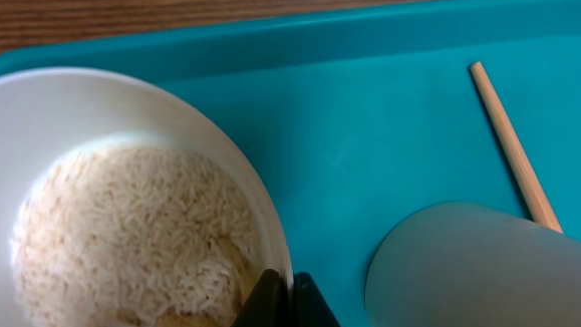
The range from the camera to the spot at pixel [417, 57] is 134 mm.
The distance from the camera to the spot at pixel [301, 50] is 127 mm.
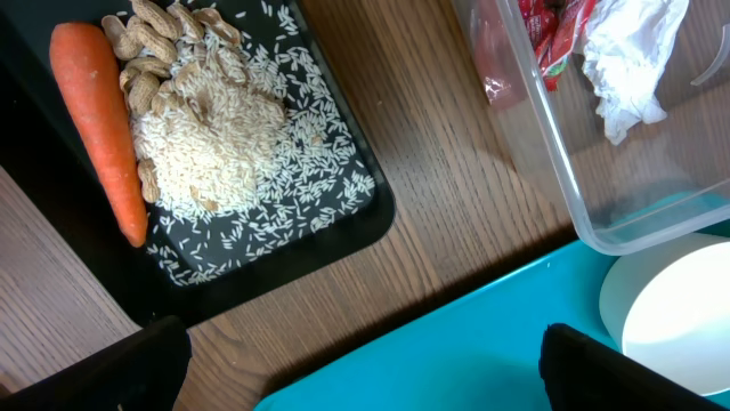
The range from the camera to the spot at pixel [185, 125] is 222 mm.
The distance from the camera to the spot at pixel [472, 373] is 308 mm.
